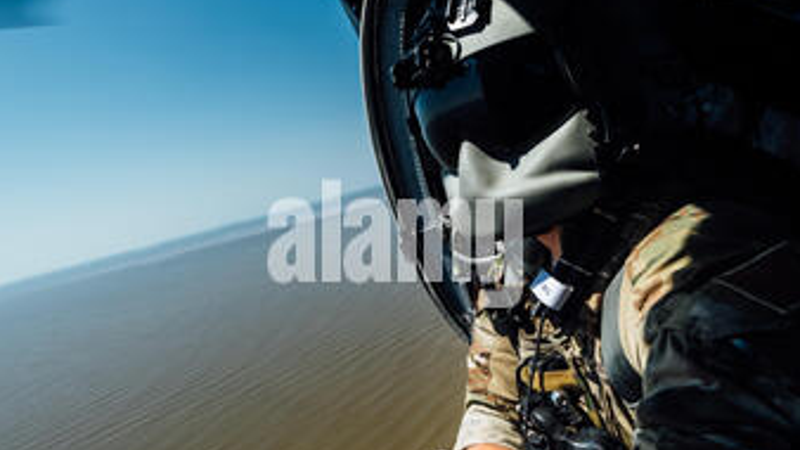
viewer distance to the helmet visor: 78.5 centimeters.
